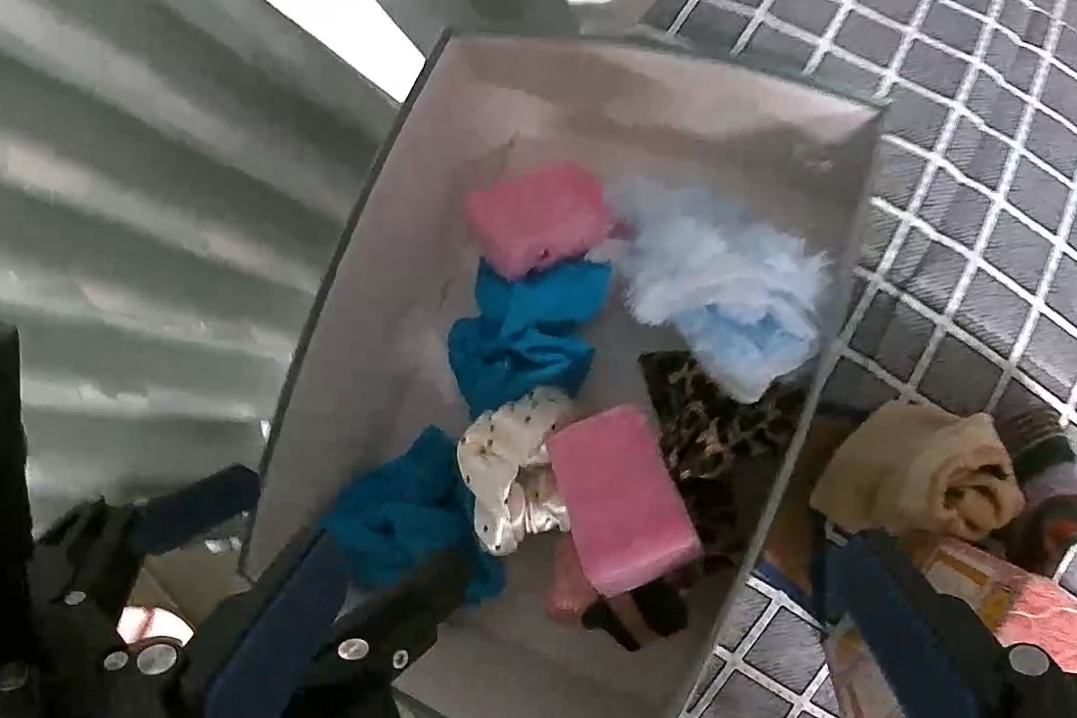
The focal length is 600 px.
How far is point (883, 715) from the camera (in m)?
0.14
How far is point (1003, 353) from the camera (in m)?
0.25
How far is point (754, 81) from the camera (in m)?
0.22
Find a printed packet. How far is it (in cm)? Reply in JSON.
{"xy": [1071, 638], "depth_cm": 10.7}
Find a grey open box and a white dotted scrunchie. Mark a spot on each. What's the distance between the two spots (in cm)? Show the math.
Grey open box: at (352, 277), depth ≈ 25.6 cm
White dotted scrunchie: at (504, 473), depth ≈ 24.9 cm
Offset across the image ≈ 11.1 cm
Depth offset = 25.6 - 24.9 = 0.7 cm
Total distance = sqrt(offset across the image^2 + depth offset^2) = sqrt(11.1^2 + 0.7^2) = 11.1 cm
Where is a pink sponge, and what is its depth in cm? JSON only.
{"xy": [621, 502], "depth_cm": 22.1}
